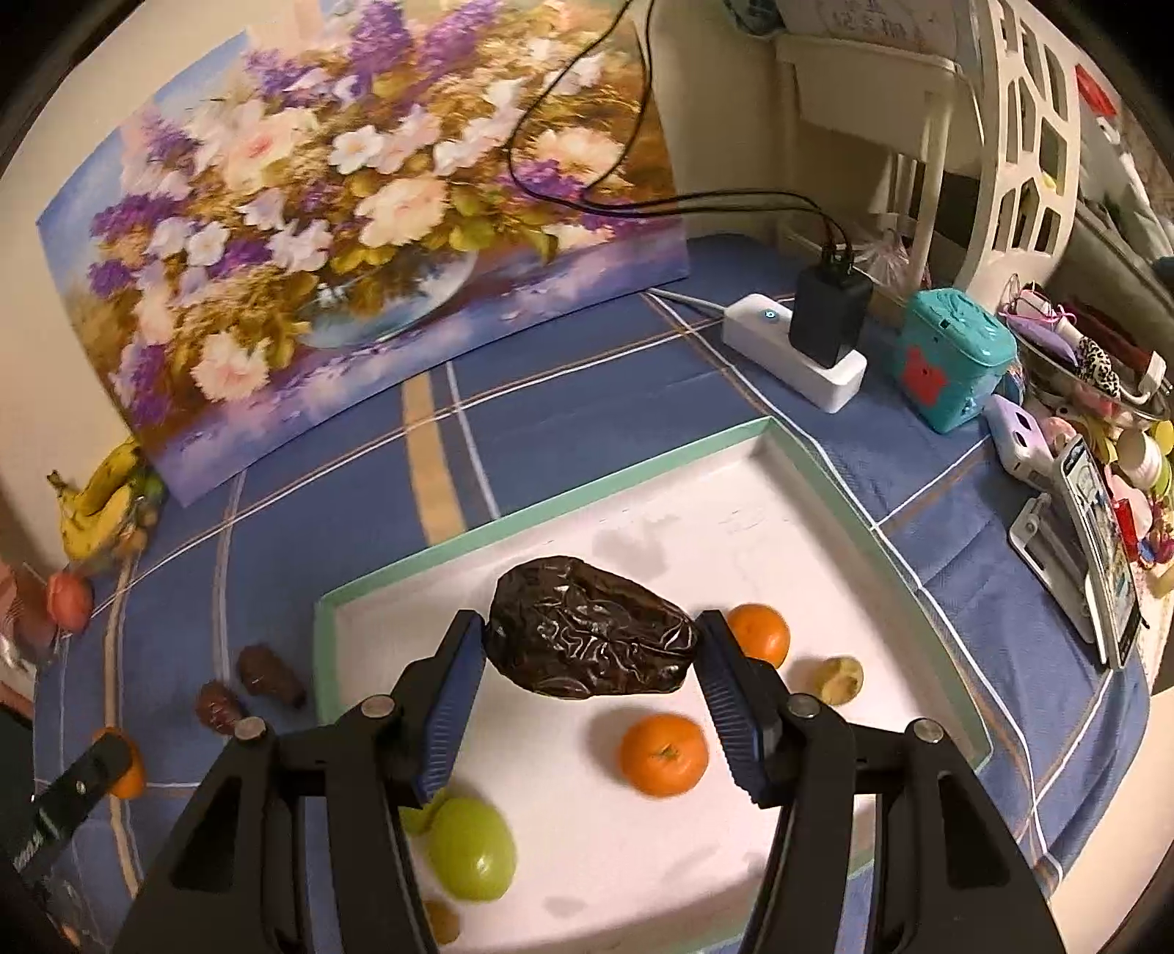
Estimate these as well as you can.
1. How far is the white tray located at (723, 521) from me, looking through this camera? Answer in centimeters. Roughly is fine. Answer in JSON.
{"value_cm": 25}
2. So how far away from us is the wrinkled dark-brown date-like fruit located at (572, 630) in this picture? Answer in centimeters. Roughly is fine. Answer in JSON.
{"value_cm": 10}
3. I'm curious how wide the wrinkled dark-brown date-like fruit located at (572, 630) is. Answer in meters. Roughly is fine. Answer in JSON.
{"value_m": 0.03}
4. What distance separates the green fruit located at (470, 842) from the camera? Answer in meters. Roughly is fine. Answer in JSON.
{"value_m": 0.14}
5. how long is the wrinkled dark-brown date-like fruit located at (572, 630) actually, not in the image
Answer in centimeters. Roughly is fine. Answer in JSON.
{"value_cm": 5}
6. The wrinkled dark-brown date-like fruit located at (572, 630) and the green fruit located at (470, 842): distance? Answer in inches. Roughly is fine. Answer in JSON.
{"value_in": 5}
